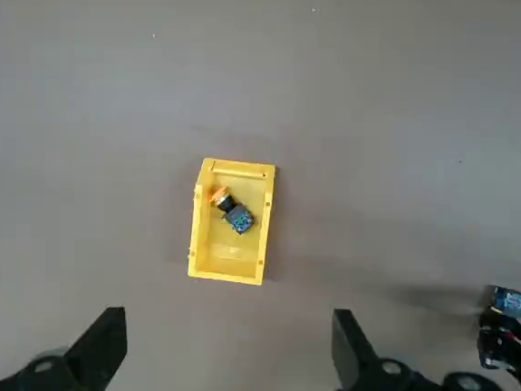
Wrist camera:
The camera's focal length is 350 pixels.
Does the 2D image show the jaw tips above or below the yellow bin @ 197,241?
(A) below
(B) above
(A) below

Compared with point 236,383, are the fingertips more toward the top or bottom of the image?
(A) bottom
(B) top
(B) top

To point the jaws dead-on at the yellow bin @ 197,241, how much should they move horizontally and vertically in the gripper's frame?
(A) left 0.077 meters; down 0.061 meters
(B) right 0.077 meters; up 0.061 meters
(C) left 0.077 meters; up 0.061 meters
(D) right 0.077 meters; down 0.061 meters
(A) left 0.077 meters; down 0.061 meters

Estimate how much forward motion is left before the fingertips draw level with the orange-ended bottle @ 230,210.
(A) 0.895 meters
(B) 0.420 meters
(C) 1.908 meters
(B) 0.420 meters

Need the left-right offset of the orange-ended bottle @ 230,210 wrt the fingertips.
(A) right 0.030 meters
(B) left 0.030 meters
(B) left 0.030 meters

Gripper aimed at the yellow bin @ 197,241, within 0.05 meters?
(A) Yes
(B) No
(B) No

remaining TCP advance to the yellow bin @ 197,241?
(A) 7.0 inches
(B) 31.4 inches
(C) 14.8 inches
(C) 14.8 inches

